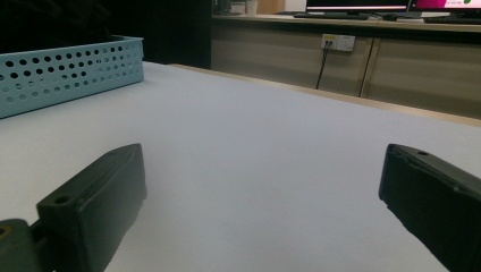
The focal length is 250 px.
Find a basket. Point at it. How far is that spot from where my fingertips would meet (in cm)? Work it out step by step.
Where the fingertips would meet: at (259, 150), depth ≈ 11.2 cm
Basket: at (62, 70), depth ≈ 38.2 cm
Ahead = object depth - fingertip depth = 38.2 - 11.2 = 27.0 cm
Right of the fingertips ≈ -28.5 cm
Down from the fingertips ≈ -10.8 cm
Total distance = sqrt(ahead^2 + right^2 + down^2) = sqrt(27.0^2 + (-28.5)^2 + (-10.8)^2) = 40.7 cm
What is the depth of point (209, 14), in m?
1.366
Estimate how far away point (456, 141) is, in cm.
29.8
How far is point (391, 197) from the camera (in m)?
0.084
